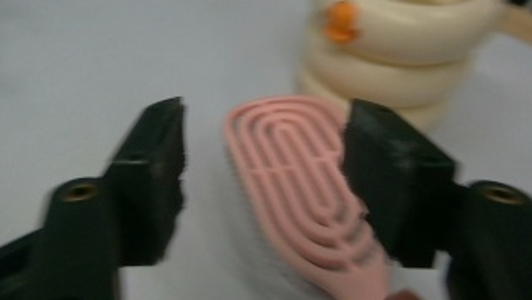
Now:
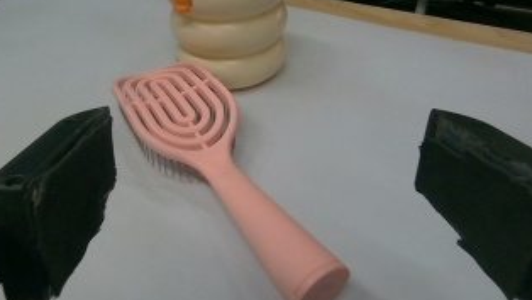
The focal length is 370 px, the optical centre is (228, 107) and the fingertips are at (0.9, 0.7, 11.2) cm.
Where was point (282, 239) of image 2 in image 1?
out of view
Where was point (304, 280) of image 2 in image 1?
out of view
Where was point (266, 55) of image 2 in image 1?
[428, 110]
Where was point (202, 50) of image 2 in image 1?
[343, 88]
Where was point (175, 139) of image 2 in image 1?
[308, 245]
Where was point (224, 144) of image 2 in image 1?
[380, 269]
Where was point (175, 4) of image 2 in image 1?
[328, 27]
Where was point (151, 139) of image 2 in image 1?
[276, 236]
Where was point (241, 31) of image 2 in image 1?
[406, 79]
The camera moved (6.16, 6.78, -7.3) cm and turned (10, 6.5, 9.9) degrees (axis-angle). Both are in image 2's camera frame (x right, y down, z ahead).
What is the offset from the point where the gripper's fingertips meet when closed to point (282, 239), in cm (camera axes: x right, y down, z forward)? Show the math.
In image 1: out of view, so can't triangulate
Estimated depth: about 17.0 cm
Right of the camera = (x - centre x) * depth / focal length = (282 - 228) * 17.0 / 370 = 2.5 cm
Down from the camera = (y - centre y) * depth / focal length = (239 - 107) * 17.0 / 370 = 6.1 cm
From the fingertips = (right, down, depth) - fingertips = (2.5, 6.1, 17.0) - (0.9, 0.7, 11.2) = (1.6, 5.4, 5.8) cm
Between the fingers? no
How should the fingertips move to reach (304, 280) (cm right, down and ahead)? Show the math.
In image 1: out of view, so can't triangulate
Estimated depth: about 15.2 cm
Right of the camera = (x - centre x) * depth / focal length = (304 - 228) * 15.2 / 370 = 3.1 cm
Down from the camera = (y - centre y) * depth / focal length = (280 - 107) * 15.2 / 370 = 7.1 cm
From the fingertips = (right, down, depth) - fingertips = (3.1, 7.1, 15.2) - (0.9, 0.7, 11.2) = (2.2, 6.4, 4.0) cm
Between the fingers? no
